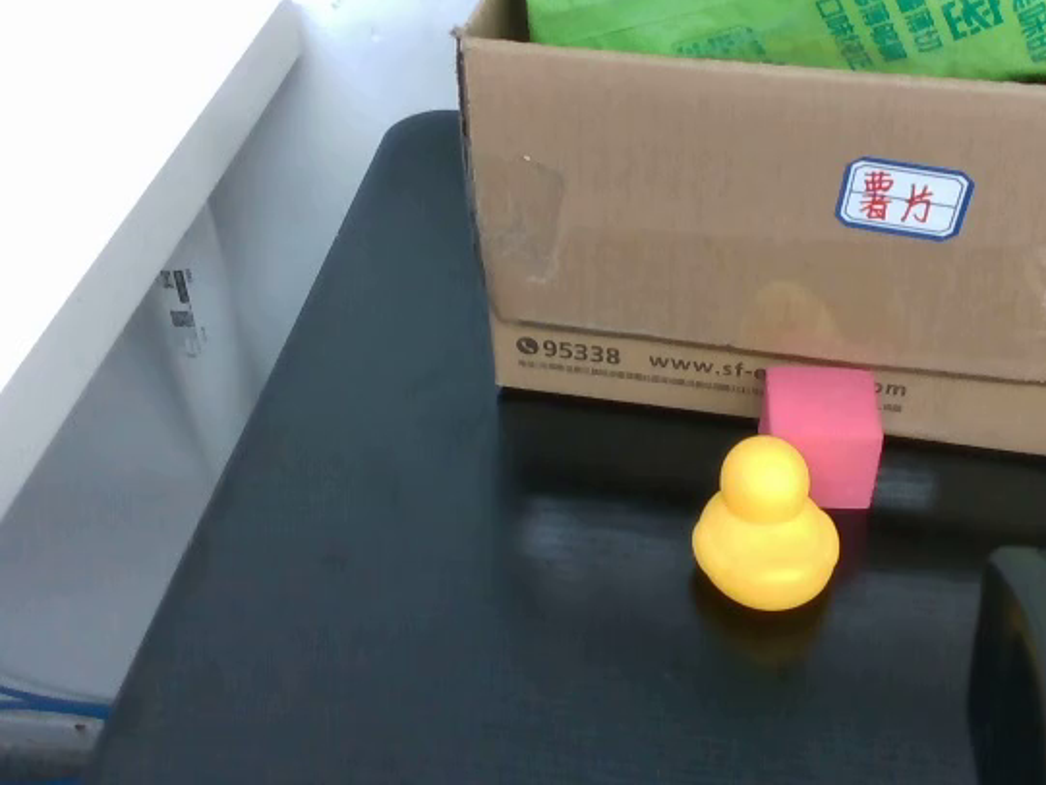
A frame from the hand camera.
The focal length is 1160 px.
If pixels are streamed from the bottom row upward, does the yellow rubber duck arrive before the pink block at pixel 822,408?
yes
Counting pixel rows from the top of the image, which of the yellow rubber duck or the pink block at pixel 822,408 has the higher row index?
the yellow rubber duck
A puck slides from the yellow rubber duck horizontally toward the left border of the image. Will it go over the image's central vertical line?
yes
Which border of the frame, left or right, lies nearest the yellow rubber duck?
right
